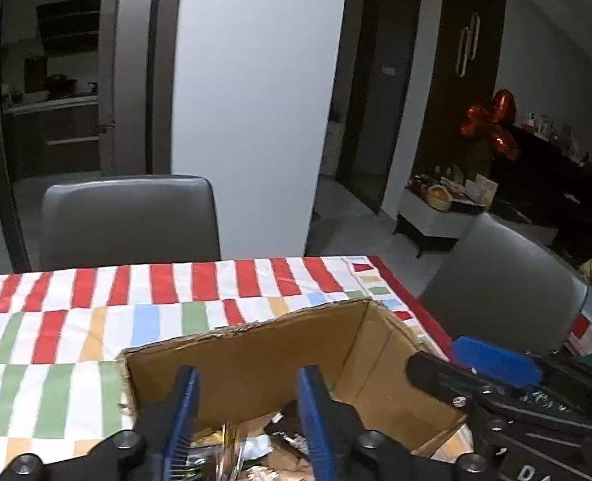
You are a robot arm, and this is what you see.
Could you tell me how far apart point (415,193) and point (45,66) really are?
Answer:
347.5 centimeters
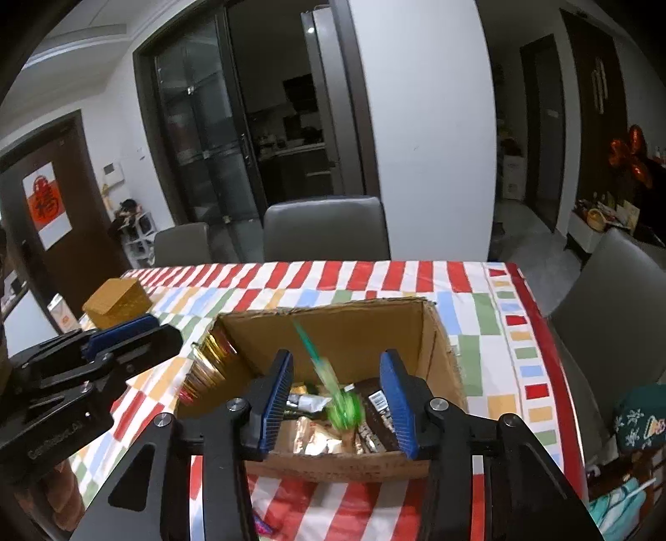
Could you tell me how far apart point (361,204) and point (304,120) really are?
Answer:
315.1 centimeters
